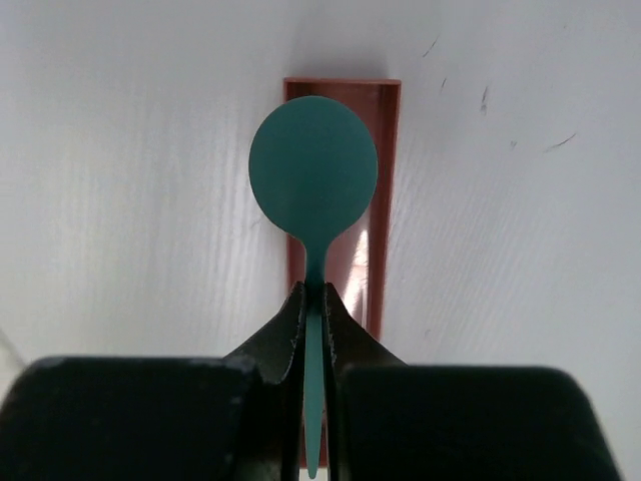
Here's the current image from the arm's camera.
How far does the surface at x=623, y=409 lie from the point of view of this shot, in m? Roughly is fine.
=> 0.25 m
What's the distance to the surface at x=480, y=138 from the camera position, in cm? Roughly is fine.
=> 18 cm
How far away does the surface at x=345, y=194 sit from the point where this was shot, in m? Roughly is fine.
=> 0.12 m
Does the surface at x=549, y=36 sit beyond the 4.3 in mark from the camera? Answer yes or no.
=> yes
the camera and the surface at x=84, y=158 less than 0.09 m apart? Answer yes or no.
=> no
